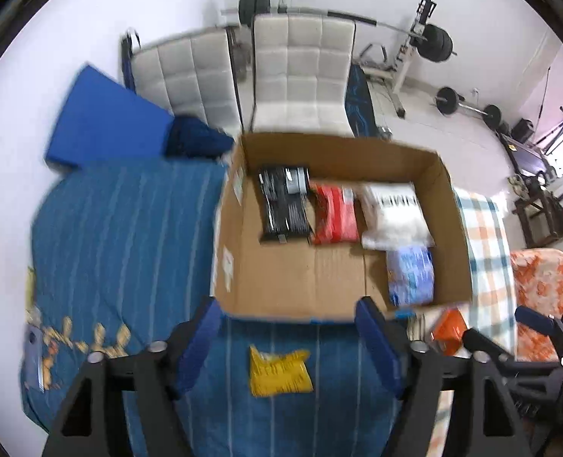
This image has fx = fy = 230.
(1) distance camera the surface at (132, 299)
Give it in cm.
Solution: 31.0 cm
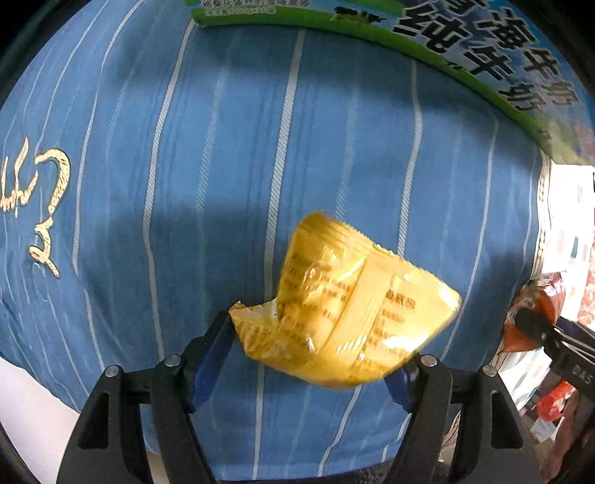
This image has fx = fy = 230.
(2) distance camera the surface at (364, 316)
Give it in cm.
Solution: 6.8 cm
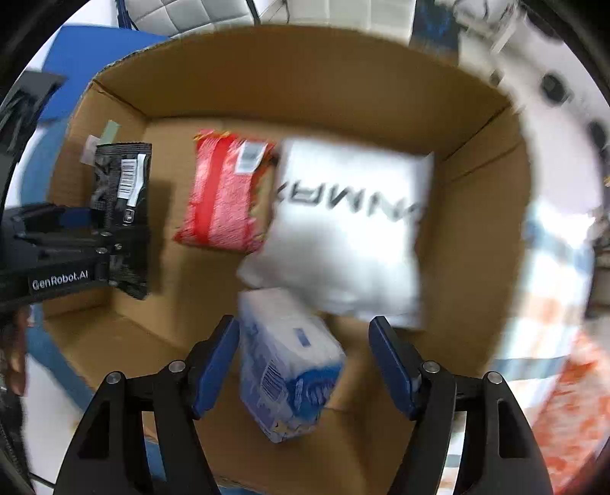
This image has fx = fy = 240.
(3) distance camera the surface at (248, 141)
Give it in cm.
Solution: 16.0 cm
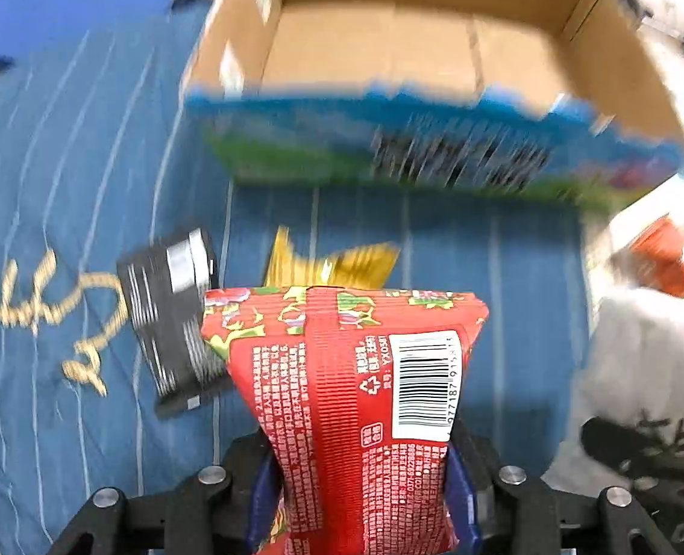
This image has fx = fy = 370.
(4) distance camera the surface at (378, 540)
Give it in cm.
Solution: 8.5 cm
